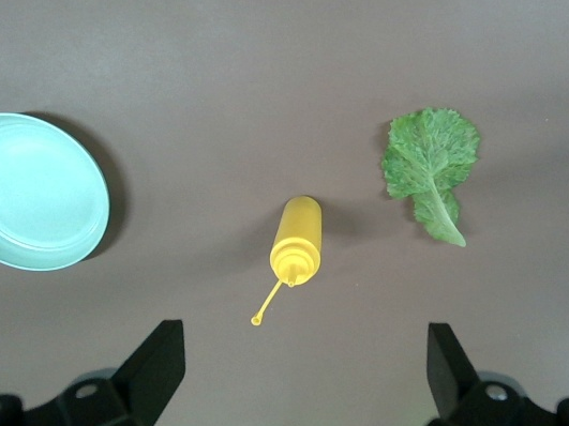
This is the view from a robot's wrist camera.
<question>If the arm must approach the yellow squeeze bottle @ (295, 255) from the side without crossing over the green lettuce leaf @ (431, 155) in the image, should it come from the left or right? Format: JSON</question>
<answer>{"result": "left"}</answer>
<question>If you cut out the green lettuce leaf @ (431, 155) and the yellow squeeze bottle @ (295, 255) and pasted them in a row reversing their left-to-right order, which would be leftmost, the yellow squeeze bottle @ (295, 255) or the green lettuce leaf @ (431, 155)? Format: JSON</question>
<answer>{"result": "the green lettuce leaf"}</answer>
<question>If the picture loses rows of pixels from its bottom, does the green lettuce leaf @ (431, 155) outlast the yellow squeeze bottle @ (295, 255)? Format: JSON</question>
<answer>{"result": "yes"}</answer>
